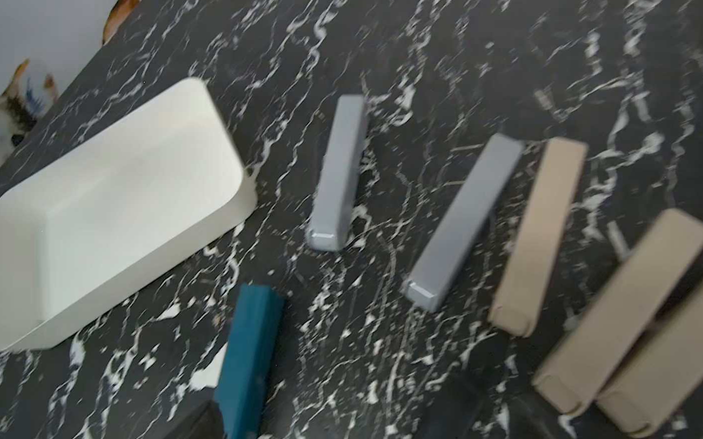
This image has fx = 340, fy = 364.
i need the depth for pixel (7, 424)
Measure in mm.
Depth: 325 mm.
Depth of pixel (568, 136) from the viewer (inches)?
Depth: 11.4 in.
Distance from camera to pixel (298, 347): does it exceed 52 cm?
no
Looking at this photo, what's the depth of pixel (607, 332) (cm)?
The camera is 19.7 cm from pixel (607, 332).
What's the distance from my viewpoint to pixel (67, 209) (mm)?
Pixel (67, 209) sits about 431 mm away.
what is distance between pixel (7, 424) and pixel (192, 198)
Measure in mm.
I get 247 mm.
